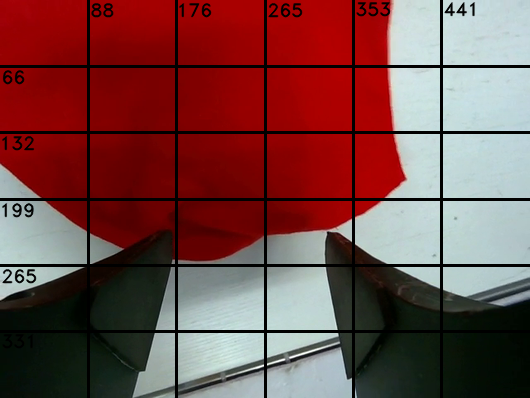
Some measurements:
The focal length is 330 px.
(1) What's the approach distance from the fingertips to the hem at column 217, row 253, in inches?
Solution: 0.5 in
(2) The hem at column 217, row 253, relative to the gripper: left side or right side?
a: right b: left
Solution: b
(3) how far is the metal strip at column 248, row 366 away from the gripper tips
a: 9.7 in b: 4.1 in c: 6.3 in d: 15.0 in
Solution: c
